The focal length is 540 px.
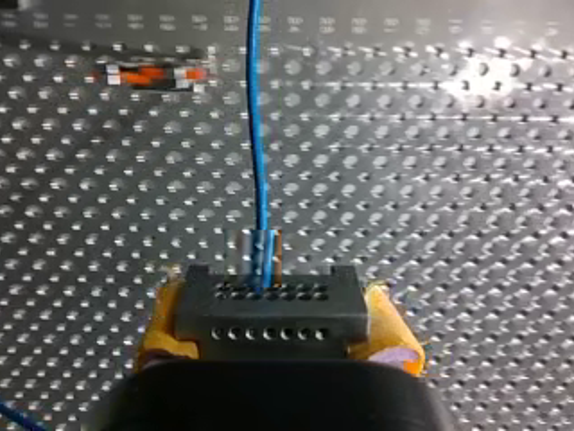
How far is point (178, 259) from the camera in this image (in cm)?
38.4

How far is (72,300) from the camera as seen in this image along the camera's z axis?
1.282 feet

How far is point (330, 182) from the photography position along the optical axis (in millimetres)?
371

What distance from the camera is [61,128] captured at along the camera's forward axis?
13.97 inches

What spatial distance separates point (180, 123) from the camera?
1.170 ft

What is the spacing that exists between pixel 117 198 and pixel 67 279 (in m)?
0.074

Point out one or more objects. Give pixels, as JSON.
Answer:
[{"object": "blue cable", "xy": [257, 135]}, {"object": "black connector", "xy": [271, 304]}]

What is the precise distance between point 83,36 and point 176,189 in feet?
0.368

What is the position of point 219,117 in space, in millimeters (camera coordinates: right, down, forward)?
(-44, -65, 356)

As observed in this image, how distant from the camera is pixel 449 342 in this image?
0.409 m

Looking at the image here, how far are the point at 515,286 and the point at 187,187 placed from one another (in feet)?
0.804

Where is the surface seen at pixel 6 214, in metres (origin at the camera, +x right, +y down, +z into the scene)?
(-0.196, -0.001, 0.371)

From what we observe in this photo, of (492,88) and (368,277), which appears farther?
(368,277)

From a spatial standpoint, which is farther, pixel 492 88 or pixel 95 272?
pixel 95 272

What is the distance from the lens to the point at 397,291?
396 mm

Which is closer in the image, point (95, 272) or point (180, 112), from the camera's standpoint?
point (180, 112)

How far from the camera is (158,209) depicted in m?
0.373
